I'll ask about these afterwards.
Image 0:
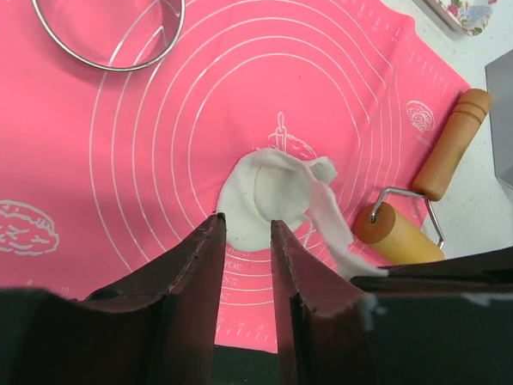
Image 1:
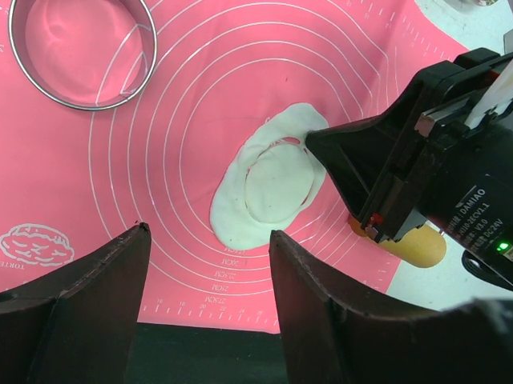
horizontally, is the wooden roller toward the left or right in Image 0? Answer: Right.
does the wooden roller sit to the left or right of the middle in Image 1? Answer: Right.
